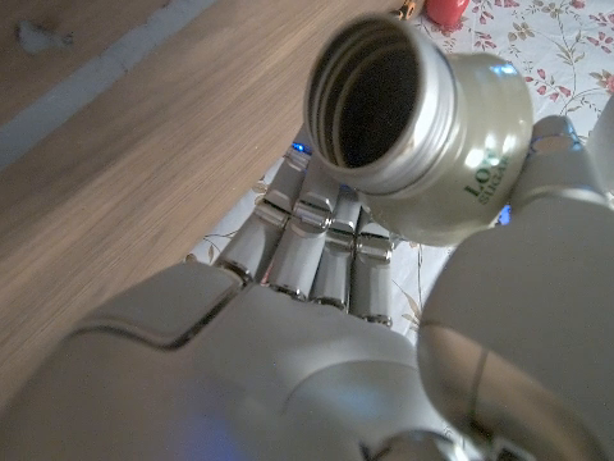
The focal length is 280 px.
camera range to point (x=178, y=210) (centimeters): 34.4
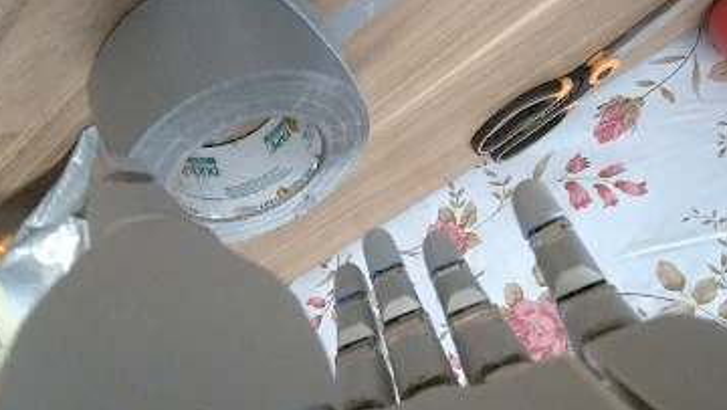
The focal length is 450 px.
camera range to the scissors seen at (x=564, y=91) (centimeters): 39.7
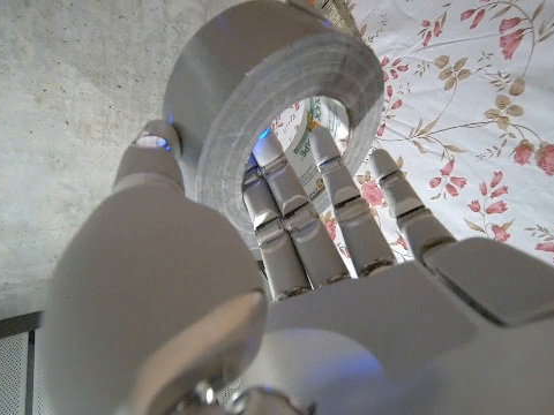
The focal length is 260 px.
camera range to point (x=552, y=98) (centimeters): 34.8
